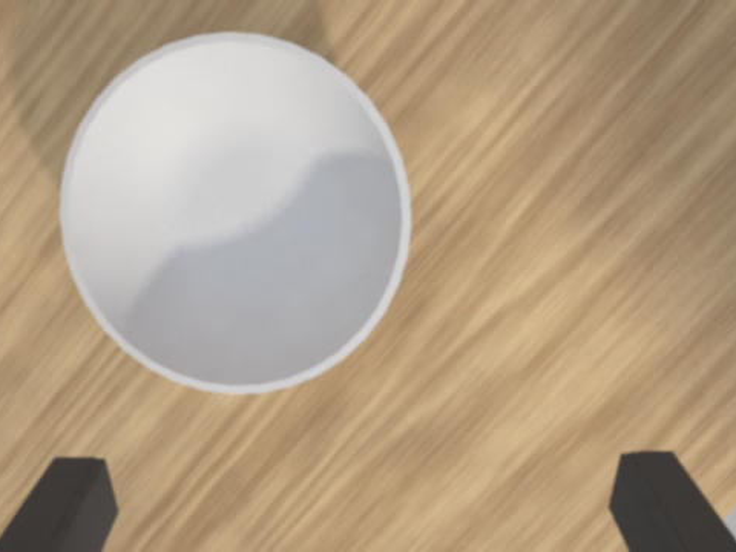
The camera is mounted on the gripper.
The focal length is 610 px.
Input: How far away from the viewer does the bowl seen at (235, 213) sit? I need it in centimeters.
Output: About 23.8 cm.
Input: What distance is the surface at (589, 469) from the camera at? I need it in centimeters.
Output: About 24.1 cm.
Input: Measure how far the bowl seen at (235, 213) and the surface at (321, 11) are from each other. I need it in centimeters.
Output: About 8.3 cm.
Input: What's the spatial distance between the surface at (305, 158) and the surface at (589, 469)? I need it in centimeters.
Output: About 16.3 cm.
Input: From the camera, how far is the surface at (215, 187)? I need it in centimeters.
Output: About 23.7 cm.
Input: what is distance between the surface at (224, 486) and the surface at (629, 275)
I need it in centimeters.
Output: About 18.2 cm.
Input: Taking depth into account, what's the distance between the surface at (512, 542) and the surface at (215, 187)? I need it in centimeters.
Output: About 18.3 cm.
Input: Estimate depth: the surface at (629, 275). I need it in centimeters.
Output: About 23.2 cm.
